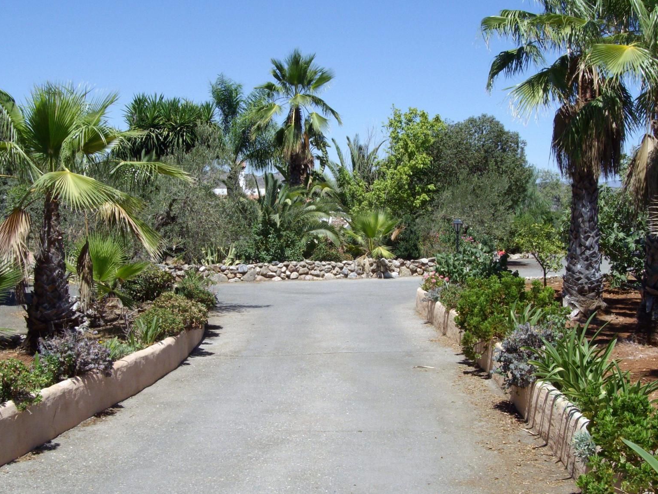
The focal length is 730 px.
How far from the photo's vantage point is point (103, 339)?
38.6 ft

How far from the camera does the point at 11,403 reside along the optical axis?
6.31 metres

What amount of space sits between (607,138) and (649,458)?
942 cm

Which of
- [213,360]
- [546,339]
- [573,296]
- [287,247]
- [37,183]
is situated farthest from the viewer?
[287,247]

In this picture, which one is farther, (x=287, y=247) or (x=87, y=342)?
(x=287, y=247)

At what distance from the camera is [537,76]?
12955 mm

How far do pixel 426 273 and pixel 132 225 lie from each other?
60.4 ft

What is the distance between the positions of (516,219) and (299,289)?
16.1 metres

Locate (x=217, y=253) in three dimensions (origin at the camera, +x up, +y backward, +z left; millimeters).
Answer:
(-236, -27861, 4254)

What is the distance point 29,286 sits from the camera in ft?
58.1

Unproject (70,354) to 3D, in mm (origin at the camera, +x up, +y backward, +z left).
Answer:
(-1117, -7650, 2678)

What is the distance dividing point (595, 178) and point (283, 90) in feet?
64.2

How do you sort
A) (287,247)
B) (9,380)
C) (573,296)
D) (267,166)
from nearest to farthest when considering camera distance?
(9,380) < (573,296) < (287,247) < (267,166)

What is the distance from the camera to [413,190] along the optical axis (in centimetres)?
3309

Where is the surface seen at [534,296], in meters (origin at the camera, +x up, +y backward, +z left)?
(-0.70, -10.26, -2.92)

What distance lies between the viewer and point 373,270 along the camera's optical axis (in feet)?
90.8

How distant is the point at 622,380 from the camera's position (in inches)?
230

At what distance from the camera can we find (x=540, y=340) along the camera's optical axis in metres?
7.83

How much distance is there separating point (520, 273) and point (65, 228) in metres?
17.5

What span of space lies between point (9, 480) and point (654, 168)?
27.9 ft

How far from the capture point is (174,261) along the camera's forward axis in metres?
24.8

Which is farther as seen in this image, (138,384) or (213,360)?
(213,360)
